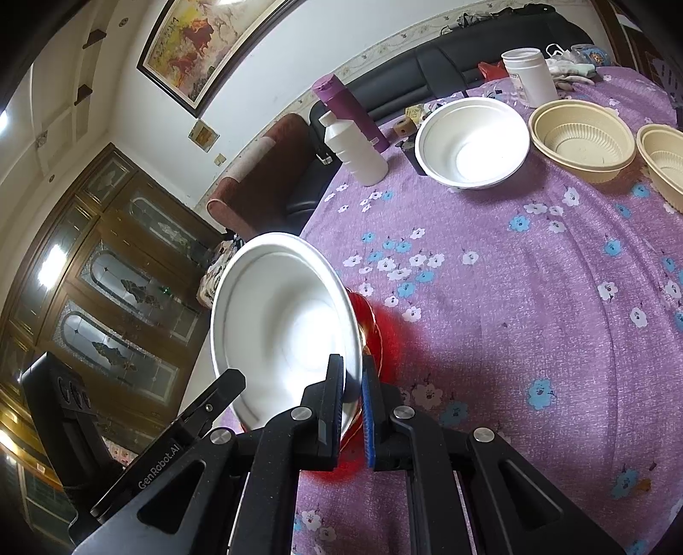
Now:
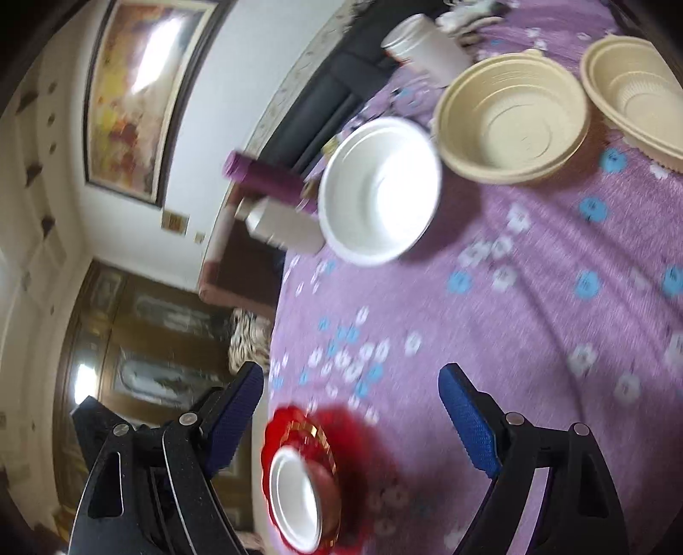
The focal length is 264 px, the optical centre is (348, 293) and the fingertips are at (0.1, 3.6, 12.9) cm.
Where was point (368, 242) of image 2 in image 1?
[447, 176]
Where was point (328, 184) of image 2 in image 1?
[428, 125]
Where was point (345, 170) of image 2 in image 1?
[442, 124]
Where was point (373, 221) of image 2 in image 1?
[451, 168]
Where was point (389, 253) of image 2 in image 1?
[467, 185]
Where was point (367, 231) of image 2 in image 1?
[446, 171]
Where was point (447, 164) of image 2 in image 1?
[535, 143]
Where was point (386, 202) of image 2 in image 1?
[466, 160]
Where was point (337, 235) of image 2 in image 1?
[424, 161]
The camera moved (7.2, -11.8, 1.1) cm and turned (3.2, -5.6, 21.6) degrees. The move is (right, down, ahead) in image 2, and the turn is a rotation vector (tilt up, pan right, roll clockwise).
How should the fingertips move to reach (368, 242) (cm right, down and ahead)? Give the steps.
Match in image 1: (447, 176)
Lens distortion: too large to triangulate
Depth by eye ≈ 27.8 cm
Right of the camera = (x - centre x) · depth / focal length = (368 - 348) · 27.8 / 264 = 2.1 cm
Down from the camera = (y - centre y) · depth / focal length = (242 - 293) · 27.8 / 264 = -5.4 cm
From the fingertips = (right, down, depth) - fingertips = (2.1, -5.4, 27.8) - (0.1, 3.6, 12.9) = (2.0, -9.0, 14.9) cm
Would closing now pinch that exact spot? no
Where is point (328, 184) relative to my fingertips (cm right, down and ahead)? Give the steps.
Match in image 1: (428, 125)
Lens distortion: too large to triangulate
Depth by eye ≈ 28.6 cm
Right of the camera ≈ -2.3 cm
Down from the camera ≈ -12.7 cm
From the fingertips = (right, down, depth) - fingertips = (-2.3, -12.7, 28.6) - (0.1, 3.6, 12.9) = (-2.4, -16.3, 15.7) cm
Would closing now pinch that exact spot? no
